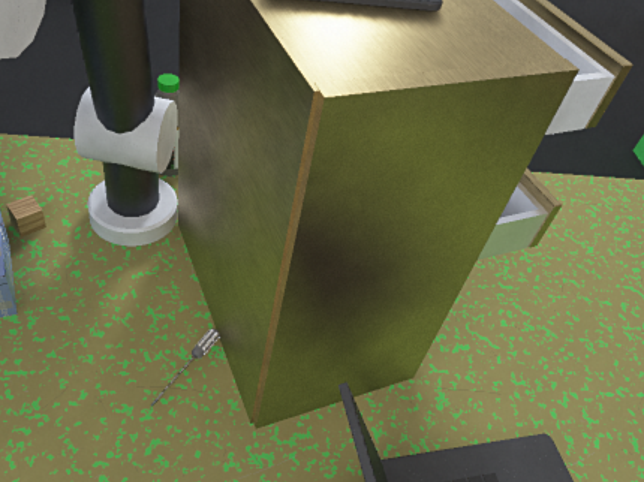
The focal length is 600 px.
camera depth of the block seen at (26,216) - 0.81 meters
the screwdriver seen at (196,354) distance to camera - 0.74 meters
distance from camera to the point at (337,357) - 0.65 meters
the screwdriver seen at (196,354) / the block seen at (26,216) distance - 0.31 meters
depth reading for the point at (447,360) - 0.81 meters
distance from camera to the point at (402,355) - 0.72 meters
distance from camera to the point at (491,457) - 0.71 meters
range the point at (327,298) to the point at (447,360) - 0.32 meters
